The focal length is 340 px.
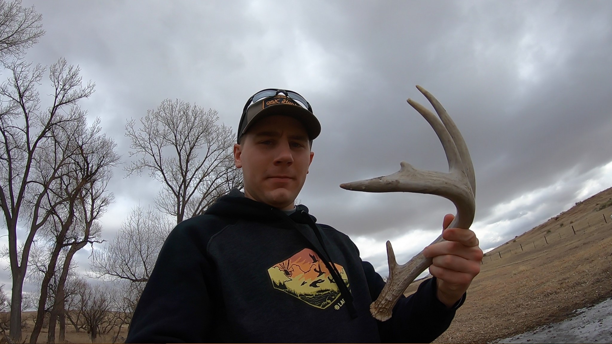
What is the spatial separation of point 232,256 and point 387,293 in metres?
0.92

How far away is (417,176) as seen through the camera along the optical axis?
1.58m

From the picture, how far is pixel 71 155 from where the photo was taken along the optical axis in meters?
17.2

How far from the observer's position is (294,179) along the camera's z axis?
82.5 inches

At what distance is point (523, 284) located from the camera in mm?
21594

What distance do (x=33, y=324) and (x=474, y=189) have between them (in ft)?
239

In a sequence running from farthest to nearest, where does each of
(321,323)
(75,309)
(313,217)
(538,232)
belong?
1. (538,232)
2. (75,309)
3. (313,217)
4. (321,323)

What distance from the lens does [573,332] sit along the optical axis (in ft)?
31.3

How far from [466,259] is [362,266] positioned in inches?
38.2

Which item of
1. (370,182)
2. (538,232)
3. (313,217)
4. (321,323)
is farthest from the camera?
(538,232)

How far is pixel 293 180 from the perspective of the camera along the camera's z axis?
210 cm

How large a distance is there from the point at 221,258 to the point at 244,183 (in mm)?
598

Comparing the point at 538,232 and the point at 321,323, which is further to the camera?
the point at 538,232

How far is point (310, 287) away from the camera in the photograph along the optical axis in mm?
1867

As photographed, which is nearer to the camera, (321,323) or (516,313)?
(321,323)

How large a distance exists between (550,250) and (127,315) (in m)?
47.5

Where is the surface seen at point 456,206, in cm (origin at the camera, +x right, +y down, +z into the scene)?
(77, 18, 174)

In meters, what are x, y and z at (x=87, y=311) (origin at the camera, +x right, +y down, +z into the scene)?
(-24.53, 15.70, 38.16)

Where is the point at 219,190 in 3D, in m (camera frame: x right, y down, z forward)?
(-5.09, 1.08, 19.91)

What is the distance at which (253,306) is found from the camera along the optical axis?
1667 millimetres

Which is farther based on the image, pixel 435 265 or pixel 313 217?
pixel 313 217

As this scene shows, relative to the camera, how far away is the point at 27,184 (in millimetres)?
16000

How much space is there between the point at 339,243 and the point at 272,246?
699 millimetres
